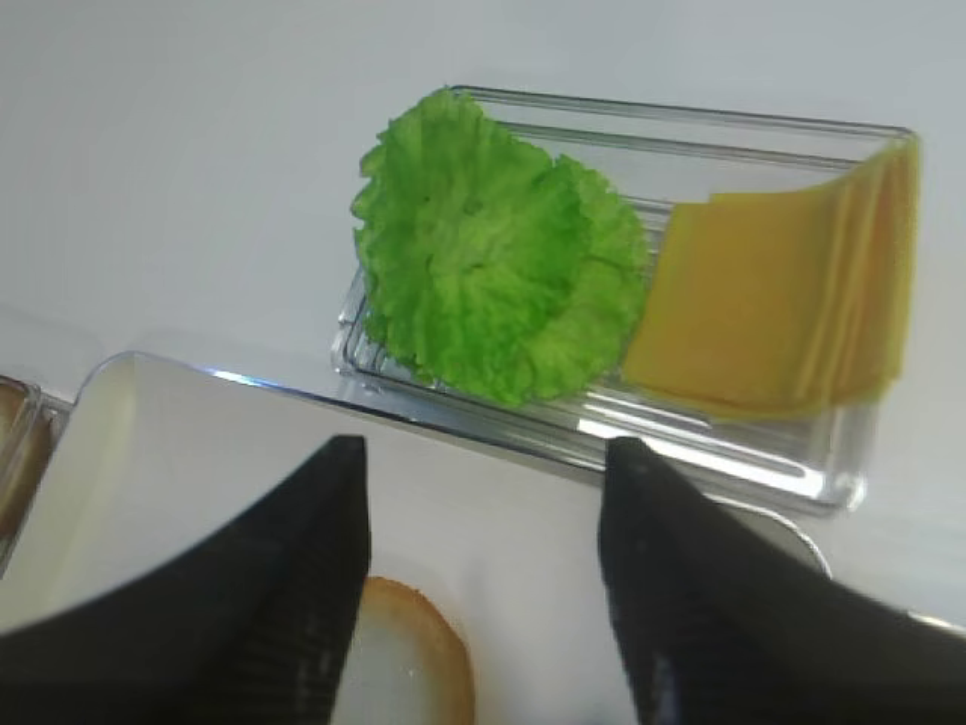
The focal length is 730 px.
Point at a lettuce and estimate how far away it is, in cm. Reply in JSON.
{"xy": [498, 272], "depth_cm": 31.5}
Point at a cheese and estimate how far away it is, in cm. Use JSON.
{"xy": [770, 302], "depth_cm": 26.8}
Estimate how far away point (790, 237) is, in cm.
27.6
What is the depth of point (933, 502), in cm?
27.3
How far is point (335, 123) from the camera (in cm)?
42.2
